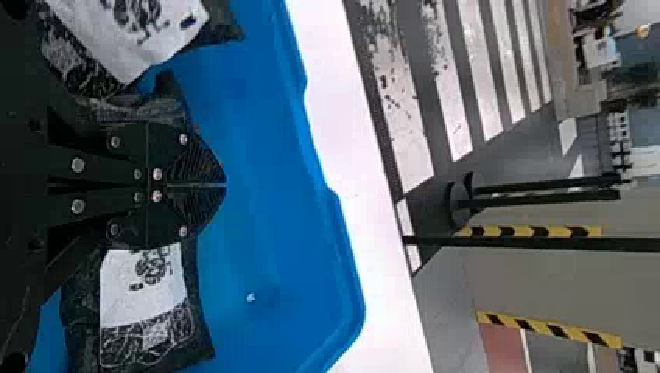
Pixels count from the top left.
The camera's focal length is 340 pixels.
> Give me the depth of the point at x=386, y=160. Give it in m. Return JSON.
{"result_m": 1.807}
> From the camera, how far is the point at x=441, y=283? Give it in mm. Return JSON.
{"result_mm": 2108}
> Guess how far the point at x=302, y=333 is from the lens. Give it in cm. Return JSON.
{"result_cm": 26.4}
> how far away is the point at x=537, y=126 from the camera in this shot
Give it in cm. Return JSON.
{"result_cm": 446.2}
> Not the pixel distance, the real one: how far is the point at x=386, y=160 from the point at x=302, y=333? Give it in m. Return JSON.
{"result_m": 1.596}
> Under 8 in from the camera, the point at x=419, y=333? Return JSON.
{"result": false}
